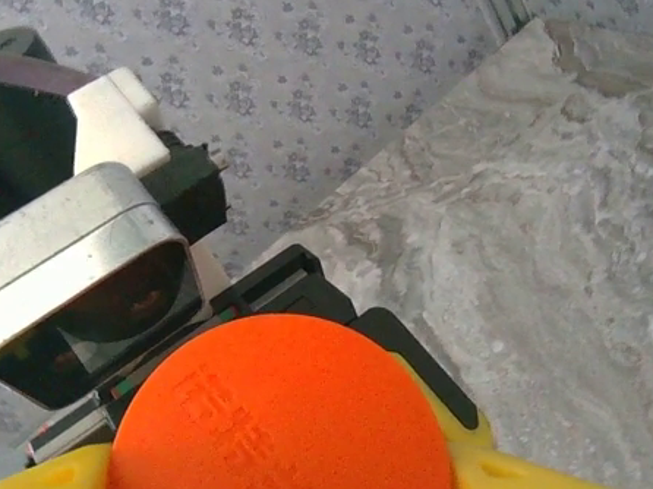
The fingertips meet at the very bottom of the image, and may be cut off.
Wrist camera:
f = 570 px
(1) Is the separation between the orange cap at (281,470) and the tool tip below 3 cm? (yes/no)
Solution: yes
